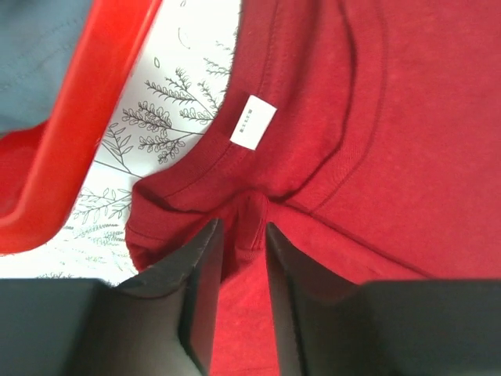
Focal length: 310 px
- Can you tell me which is farther away, the red cloth or the white label?
- the red cloth
- The white label, length end to end?
- 26 mm
